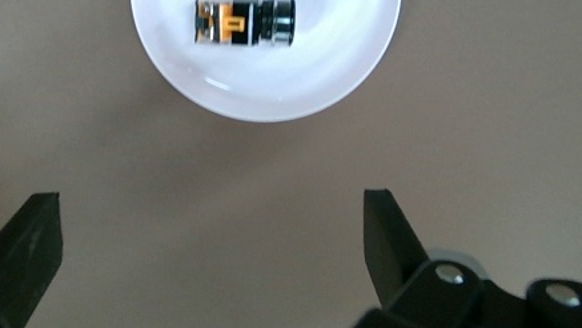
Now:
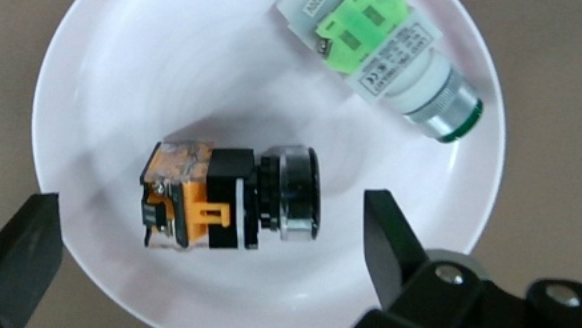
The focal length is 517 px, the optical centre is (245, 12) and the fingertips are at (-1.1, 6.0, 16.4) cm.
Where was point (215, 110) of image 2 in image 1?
out of view
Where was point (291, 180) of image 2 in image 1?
[279, 11]
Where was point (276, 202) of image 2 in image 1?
[270, 22]
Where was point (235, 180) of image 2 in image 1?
[249, 4]
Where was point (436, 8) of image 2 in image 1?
out of view
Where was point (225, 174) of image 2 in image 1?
[243, 1]
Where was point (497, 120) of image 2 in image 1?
out of view
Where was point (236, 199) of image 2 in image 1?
[249, 15]
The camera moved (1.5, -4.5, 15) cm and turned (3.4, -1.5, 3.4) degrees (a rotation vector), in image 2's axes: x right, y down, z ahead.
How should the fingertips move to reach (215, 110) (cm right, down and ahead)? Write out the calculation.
Same point in image 1: out of view, so can't triangulate
Depth ~ 21.8 cm
Right of the camera = (x - centre x) * depth / focal length = (215 - 245) * 21.8 / 517 = -1.3 cm
Down from the camera = (y - centre y) * depth / focal length = (110 - 12) * 21.8 / 517 = 4.1 cm
Offset = (right, down, depth) - fingertips = (-1.3, 4.1, 21.8) - (-1.1, 6.0, 16.4) = (-0.2, -1.9, 5.4) cm
Between the fingers? no
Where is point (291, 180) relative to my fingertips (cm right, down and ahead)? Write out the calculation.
Same point in image 1: (279, 11)
Lens distortion: small
Without the rotation = (279, 11) rotated by (-3.4, 1.5, -3.4) degrees = (293, 39)
Disparity in y = 39 - 180 = -141 px
Pixels from centre = 39 - 12 = 27 px
Depth = (focal length * move down - pixels from centre * move ahead) / disparity = (517 * (-4.5) - 27 * 15) / (-141) = (-2326.5 - 405) / (-141) = -2731.5 / (-141) = 19.4 cm
Right of the camera = (x - centre x) * depth / focal length = (291 - 245) * 19.4 / 517 = 1.7 cm
Down from the camera = (y - centre y) * depth / focal length = (180 - 12) * 19.4 / 517 = 6.3 cm
Offset = (right, down, depth) - fingertips = (1.7, 6.3, 19.4) - (-1.1, 6.0, 16.4) = (2.8, 0.3, 3.0) cm
Between the fingers? no
